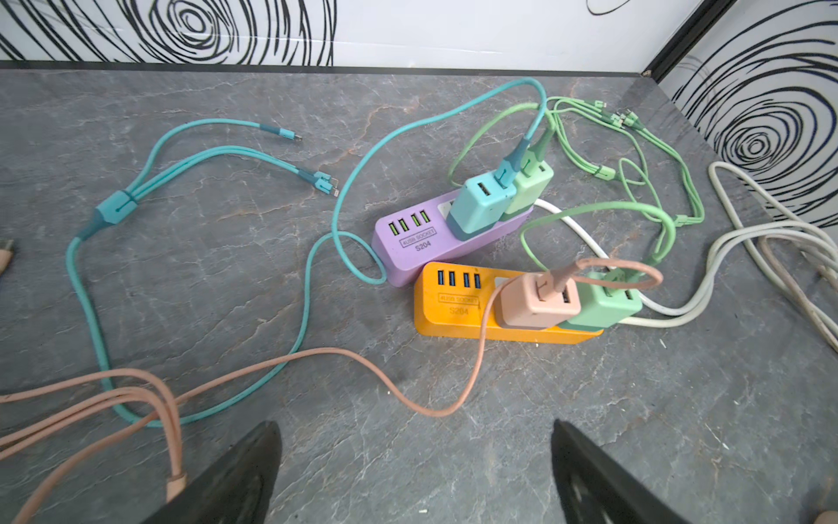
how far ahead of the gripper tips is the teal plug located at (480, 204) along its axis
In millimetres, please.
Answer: 146 millimetres.
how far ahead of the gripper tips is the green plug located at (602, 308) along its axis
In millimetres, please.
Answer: 105 millimetres.
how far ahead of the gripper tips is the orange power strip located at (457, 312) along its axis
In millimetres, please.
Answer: 123 millimetres.
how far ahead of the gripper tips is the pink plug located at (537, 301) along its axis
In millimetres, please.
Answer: 97 millimetres.
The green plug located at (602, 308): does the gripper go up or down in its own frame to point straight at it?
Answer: Down.
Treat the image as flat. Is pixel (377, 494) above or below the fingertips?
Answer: Below.
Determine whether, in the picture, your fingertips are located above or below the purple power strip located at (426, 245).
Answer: Below.
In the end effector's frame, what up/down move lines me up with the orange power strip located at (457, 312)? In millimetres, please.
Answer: Down 42 millimetres.
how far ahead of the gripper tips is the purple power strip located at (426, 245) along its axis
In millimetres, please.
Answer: 161 millimetres.
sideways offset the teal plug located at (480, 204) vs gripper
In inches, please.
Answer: Right 2 inches.
